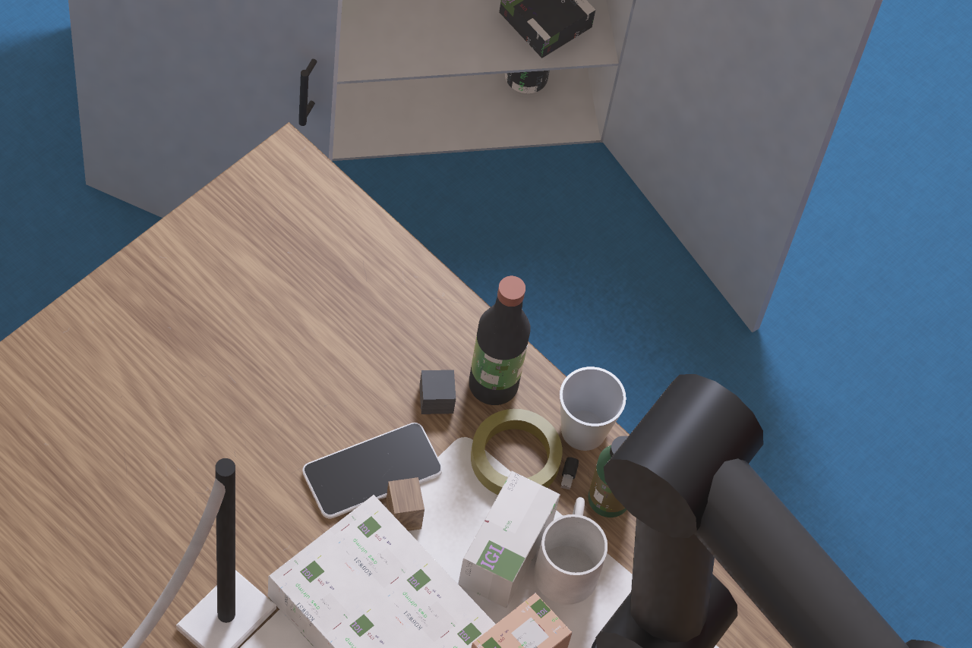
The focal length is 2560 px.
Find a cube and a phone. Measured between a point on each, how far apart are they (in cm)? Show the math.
Cube: at (437, 391), depth ≈ 299.1 cm
Phone: at (370, 469), depth ≈ 296.6 cm
Difference in the image plane ≈ 11.8 cm
Depth difference = 299.1 - 296.6 = 2.5 cm
Straight-line distance = √(difference in the image plane² + depth difference²) = √(11.8² + 2.5²) = 12.1 cm
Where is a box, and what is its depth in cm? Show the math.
Pixel: (508, 539)
Opposite edges: (478, 594), (538, 484)
Span in pixels = √((538 - 478)² + (594 - 484)²) = 125 px
Physical span ≈ 14.2 cm
Depth = focal length × physical span / span in pixels = 2560 × 14.2 / 125 = 290.8 cm
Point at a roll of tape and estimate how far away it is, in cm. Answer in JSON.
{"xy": [515, 423], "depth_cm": 300.2}
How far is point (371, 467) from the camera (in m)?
2.967
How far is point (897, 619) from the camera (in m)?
3.755
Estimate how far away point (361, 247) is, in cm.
312.1
